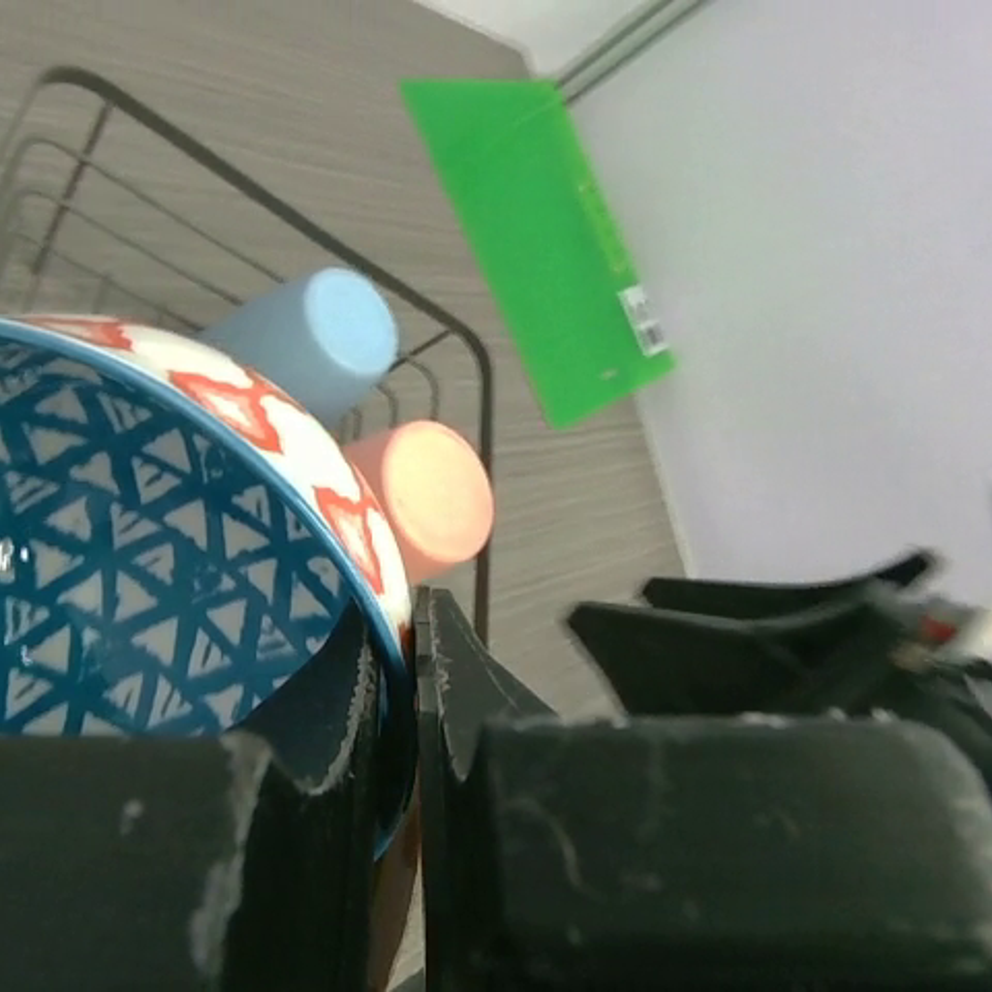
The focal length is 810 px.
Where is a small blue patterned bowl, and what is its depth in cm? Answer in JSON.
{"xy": [42, 525], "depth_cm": 16.9}
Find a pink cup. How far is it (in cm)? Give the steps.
Position in the image: (418, 466)
Edges: (399, 429), (464, 561)
Apparent span = √((464 − 399)² + (561 − 429)²) = 147 px
Physical span ≈ 5.9 cm
Distance from the camera = focal length × physical span / apparent span = 810 × 5.9 / 147 = 32.5 cm
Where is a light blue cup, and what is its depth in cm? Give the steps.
Position in the image: (319, 335)
Edges: (265, 296), (382, 377)
Apparent span = √((382 − 265)² + (377 − 296)²) = 142 px
Physical span ≈ 6.2 cm
Distance from the camera = focal length × physical span / apparent span = 810 × 6.2 / 142 = 35.4 cm
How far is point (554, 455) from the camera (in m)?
0.66
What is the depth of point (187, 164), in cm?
48.1
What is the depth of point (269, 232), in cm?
51.2
